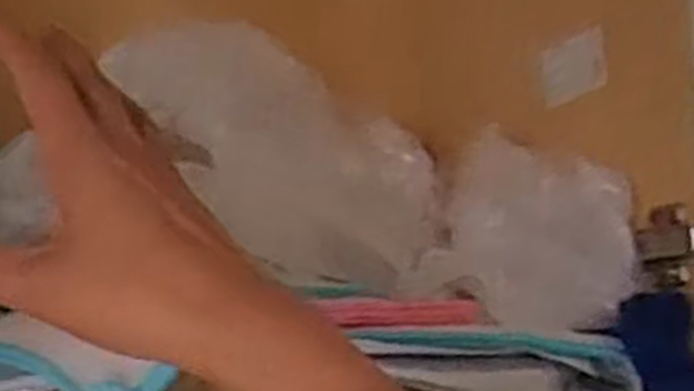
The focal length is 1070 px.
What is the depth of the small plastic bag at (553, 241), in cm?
68.4
